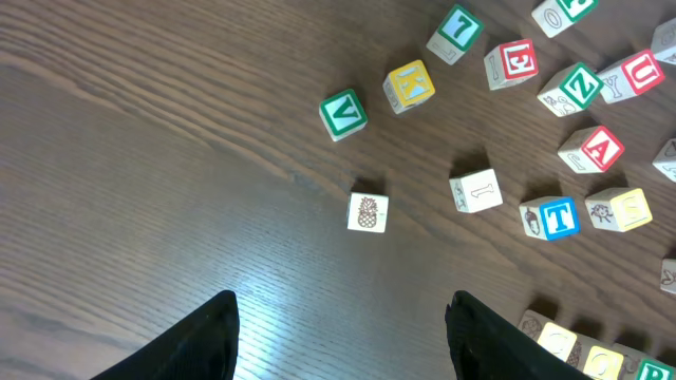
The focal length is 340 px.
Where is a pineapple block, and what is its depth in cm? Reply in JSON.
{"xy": [367, 209], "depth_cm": 27.5}
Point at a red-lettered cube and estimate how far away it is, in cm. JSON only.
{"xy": [510, 62], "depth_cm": 28.1}
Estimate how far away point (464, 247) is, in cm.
31.1
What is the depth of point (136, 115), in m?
0.30
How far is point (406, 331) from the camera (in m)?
0.31
